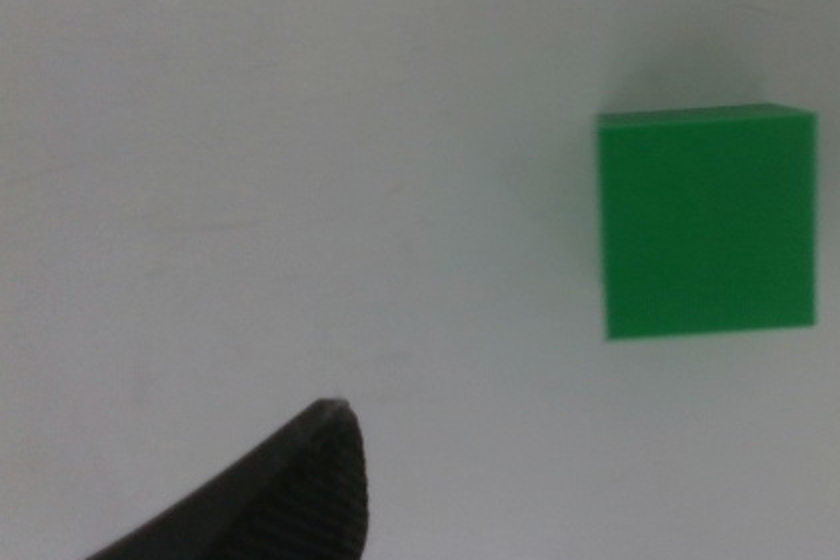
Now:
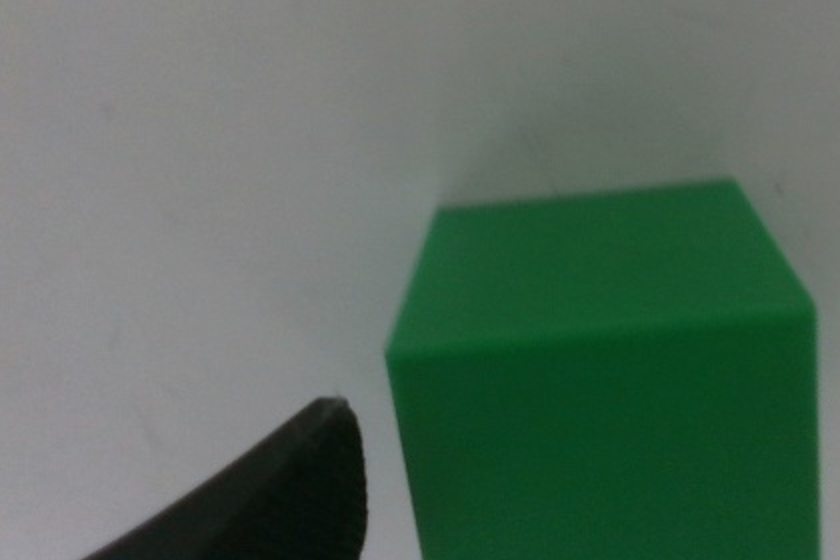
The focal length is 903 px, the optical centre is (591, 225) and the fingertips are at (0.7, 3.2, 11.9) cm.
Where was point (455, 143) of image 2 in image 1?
[609, 76]
